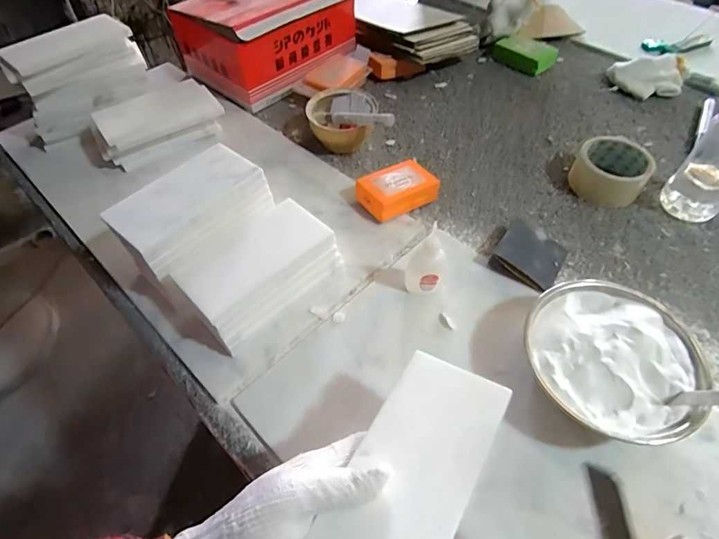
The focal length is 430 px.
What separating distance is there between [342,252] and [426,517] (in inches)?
11.85

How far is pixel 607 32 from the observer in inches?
35.34

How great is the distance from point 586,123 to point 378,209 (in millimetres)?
396

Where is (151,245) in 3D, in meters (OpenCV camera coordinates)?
(-0.198, -0.023, 0.407)

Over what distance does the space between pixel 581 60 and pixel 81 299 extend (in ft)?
5.91

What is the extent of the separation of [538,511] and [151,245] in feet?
1.34

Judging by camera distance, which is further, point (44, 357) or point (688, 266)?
point (44, 357)

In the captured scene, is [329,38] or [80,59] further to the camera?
[329,38]

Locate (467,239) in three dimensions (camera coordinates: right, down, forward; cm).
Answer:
(13.5, -3.8, 52.6)

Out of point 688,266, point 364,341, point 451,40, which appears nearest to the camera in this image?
point 364,341

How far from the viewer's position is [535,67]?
74.0 cm

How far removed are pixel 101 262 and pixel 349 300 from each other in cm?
30.2

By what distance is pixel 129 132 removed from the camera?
22.42 inches

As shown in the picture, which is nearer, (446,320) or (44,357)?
(446,320)

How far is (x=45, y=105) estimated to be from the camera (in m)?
0.59

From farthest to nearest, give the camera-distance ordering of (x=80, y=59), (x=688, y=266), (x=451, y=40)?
(x=451, y=40), (x=80, y=59), (x=688, y=266)

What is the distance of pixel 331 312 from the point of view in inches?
17.95

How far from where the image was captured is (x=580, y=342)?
0.37 meters

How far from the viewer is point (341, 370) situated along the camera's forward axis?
41.1 cm

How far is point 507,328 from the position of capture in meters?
0.44

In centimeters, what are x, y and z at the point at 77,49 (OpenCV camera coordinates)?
(-37.3, -29.2, 56.6)

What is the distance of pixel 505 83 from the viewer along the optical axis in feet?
2.43

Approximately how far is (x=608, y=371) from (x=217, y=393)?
1.149 feet
